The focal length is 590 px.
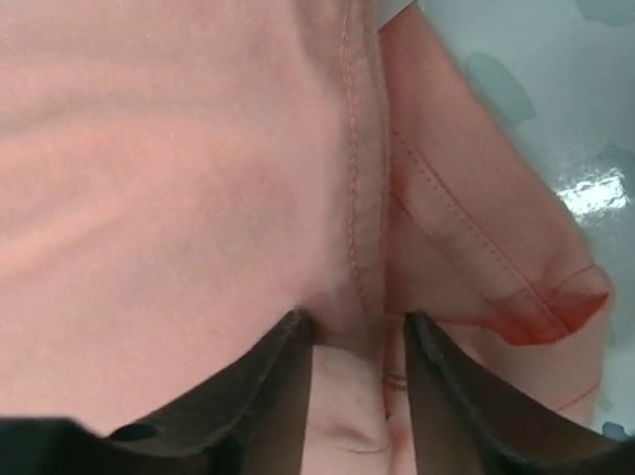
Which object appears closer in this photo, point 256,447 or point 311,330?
point 256,447

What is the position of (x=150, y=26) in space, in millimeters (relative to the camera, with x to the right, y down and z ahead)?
(-38, -49, 139)

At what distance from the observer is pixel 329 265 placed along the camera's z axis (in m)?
0.149

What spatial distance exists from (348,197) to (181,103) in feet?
0.152

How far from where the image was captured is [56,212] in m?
0.163

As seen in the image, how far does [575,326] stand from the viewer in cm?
14.0

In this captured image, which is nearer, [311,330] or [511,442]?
[511,442]

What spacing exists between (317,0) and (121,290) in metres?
0.095

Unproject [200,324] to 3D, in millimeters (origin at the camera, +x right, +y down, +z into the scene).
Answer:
(-32, 25, 167)

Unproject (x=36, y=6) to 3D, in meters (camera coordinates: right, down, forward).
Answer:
(-0.066, -0.054, 0.144)

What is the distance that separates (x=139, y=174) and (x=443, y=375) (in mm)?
96

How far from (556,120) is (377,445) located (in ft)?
0.325

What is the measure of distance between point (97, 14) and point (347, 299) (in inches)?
3.55

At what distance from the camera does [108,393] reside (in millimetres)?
184

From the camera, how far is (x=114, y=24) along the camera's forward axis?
0.141 m

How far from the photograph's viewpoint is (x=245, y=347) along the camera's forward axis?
167mm

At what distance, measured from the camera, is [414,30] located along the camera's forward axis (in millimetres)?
126

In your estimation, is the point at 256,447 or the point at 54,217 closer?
the point at 256,447

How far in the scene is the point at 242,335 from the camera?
0.165 meters

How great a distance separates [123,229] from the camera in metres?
0.161

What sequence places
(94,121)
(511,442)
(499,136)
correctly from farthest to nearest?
(94,121), (499,136), (511,442)

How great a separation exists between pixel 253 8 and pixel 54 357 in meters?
0.120

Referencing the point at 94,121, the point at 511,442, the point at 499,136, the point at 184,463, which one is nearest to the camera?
the point at 184,463
